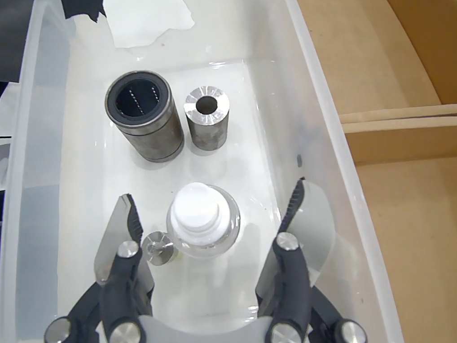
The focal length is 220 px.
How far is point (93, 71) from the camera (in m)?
0.23
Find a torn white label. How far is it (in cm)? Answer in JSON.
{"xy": [146, 14], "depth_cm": 18.7}
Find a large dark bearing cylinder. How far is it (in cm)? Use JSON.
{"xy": [146, 117], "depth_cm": 15.9}
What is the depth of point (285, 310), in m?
0.07
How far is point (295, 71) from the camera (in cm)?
15.1
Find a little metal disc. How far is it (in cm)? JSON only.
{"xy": [158, 248], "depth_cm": 17.1}
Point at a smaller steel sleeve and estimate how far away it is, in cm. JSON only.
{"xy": [207, 119], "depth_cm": 17.7}
